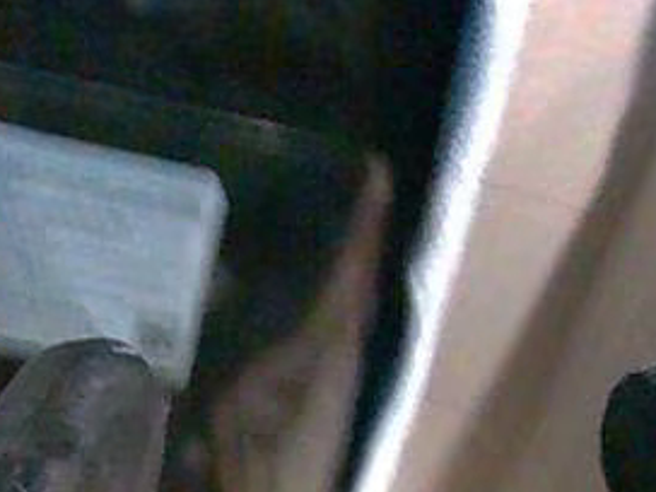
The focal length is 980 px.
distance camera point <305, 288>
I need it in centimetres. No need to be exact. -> 25 cm
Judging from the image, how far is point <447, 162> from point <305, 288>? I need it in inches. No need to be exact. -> 2 in
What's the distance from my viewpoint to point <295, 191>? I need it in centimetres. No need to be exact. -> 24 cm
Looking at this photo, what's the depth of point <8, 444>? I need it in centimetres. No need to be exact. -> 7 cm
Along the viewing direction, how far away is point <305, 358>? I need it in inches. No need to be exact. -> 10 in
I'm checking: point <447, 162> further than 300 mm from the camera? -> nope
